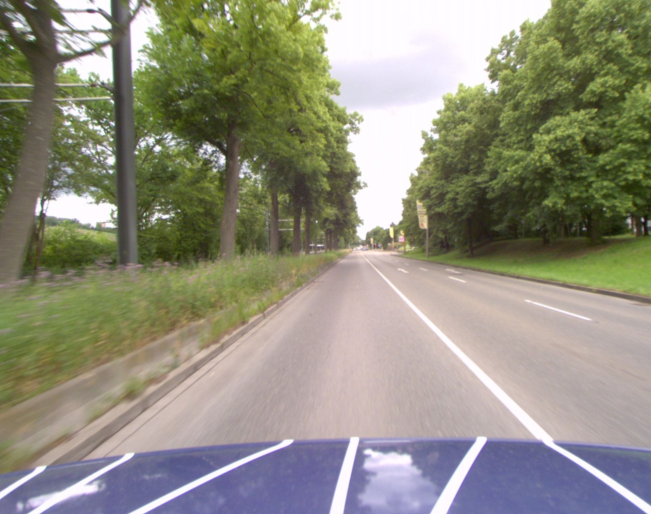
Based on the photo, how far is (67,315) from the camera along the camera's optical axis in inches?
175

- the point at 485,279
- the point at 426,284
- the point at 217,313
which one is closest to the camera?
the point at 217,313

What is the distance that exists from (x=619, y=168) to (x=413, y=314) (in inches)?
601

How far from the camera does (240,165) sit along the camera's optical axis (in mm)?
16328

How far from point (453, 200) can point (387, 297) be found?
2309 cm

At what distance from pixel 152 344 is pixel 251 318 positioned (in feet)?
10.6

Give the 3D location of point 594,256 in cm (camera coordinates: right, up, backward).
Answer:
(1440, 1, -1888)

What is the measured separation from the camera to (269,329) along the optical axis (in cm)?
822

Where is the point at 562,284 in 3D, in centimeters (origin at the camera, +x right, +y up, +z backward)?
(930, -108, -1395)

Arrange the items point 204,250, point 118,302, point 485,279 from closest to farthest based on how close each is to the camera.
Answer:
point 118,302
point 485,279
point 204,250

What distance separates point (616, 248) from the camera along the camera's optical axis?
18766mm

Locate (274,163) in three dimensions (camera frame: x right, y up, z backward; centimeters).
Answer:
(-285, 547, -2232)

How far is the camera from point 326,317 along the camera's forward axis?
933 centimetres

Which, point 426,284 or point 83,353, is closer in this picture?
point 83,353

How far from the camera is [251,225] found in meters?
62.4

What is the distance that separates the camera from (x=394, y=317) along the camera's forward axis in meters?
8.87

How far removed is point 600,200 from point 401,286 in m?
10.8

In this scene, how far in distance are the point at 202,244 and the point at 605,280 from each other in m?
40.6

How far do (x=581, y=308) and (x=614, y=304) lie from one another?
5.73 ft

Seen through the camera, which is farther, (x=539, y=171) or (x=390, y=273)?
(x=390, y=273)

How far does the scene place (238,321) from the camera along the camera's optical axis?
725 cm

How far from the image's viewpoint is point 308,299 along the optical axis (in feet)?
41.5

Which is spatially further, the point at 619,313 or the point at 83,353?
the point at 619,313
